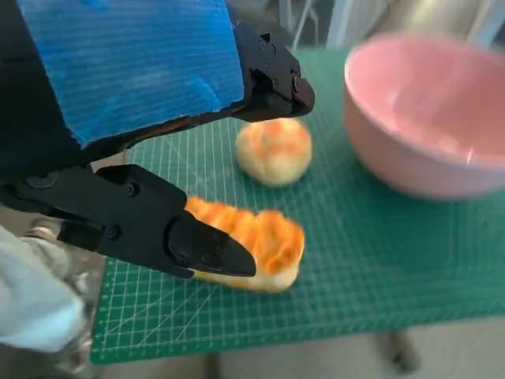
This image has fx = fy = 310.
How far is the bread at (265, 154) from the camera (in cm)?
30.6
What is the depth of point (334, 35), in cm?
143.2
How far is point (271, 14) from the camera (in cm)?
136.6
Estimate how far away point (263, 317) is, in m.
0.24
